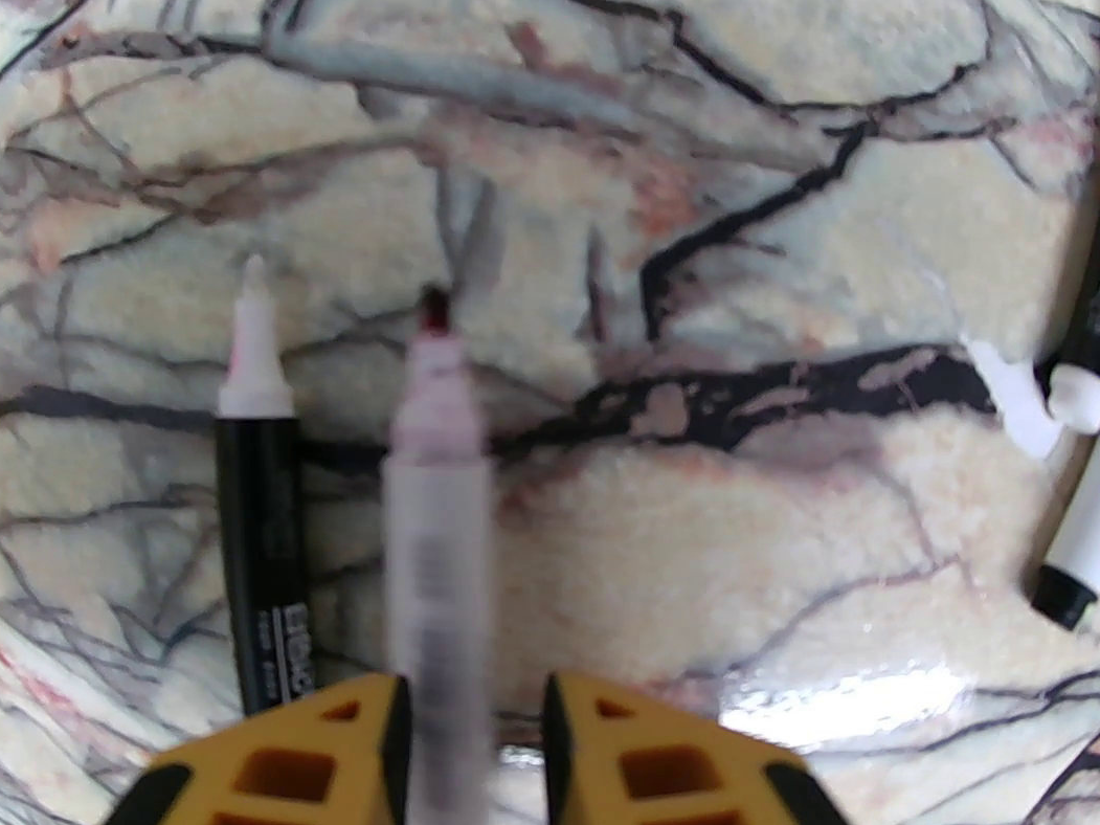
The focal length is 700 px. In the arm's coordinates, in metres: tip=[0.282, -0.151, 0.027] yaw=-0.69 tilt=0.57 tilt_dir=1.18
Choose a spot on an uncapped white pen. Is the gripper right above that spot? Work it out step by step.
Uncapped white pen: pixel (440, 510)
Where the gripper would land: (449, 663)
Error right in the picture ~ -0.001 m
Error up in the picture ~ 0.025 m
Picture right, in the arm's axes = (cos(yaw), sin(yaw)) = (cos(-0.69), sin(-0.69)) = (0.771, -0.637)
Picture up, in the arm's axes = (-sin(yaw), cos(yaw)) = (0.637, 0.771)
Move = error right * picture right + error up * picture up = -0.001 * (0.771, -0.637) + 0.025 * (0.637, 0.771) = (0.015, 0.020) m
New position = tip + move = (0.282, -0.151) + (0.015, 0.020) = (0.297, -0.131) m
Length of the move = sqrt(0.015**2 + 0.020**2) = 0.025 m
Lined up (within 0.02 m)? 0.025 >= 0.02, so no
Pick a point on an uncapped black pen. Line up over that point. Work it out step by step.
Uncapped black pen: pixel (263, 510)
Where the gripper would land: (449, 663)
Error right in the picture ~ -0.030 m
Error up in the picture ~ 0.023 m
Picture right, in the arm's axes = (cos(yaw), sin(yaw)) = (cos(-0.69), sin(-0.69)) = (0.771, -0.637)
Picture up, in the arm's axes = (-sin(yaw), cos(yaw)) = (0.637, 0.771)
Move = error right * picture right + error up * picture up = -0.030 * (0.771, -0.637) + 0.023 * (0.637, 0.771) = (-0.008, 0.037) m
New position = tip + move = (0.282, -0.151) + (-0.008, 0.037) = (0.274, -0.114) m
Length of the move = sqrt((-0.008)**2 + 0.037**2) = 0.038 m
Already lined up (within 0.02 m)? 0.038 >= 0.02, so no
